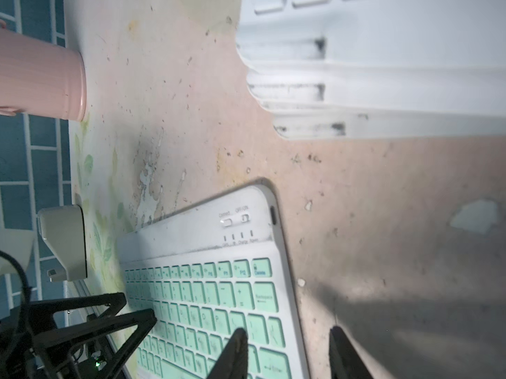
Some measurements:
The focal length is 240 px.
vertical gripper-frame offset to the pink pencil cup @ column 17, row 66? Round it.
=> Up by 10 cm
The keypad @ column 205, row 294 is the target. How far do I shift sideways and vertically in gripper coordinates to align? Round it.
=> Left by 5 cm, down by 4 cm
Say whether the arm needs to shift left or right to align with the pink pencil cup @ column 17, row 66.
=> Left
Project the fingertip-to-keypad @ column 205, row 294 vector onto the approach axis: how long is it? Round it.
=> 6 cm
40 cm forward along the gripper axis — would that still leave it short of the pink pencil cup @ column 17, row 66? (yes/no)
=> No
